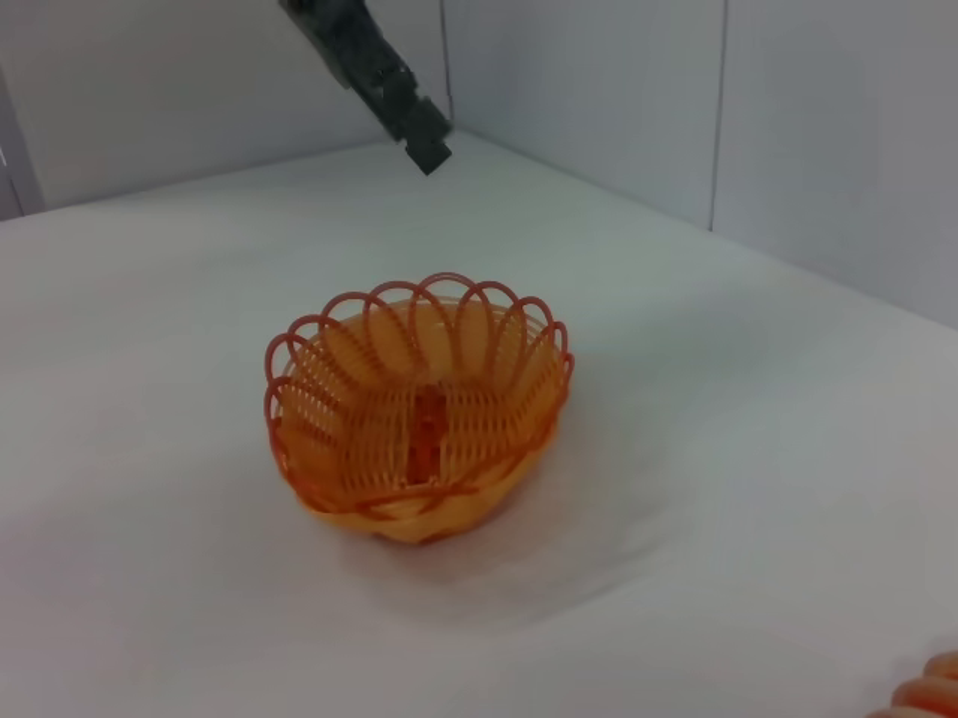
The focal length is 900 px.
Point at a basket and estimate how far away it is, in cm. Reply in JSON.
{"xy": [413, 407], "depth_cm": 43.7}
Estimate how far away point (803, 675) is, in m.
0.306
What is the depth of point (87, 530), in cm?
40.4
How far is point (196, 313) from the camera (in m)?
0.602
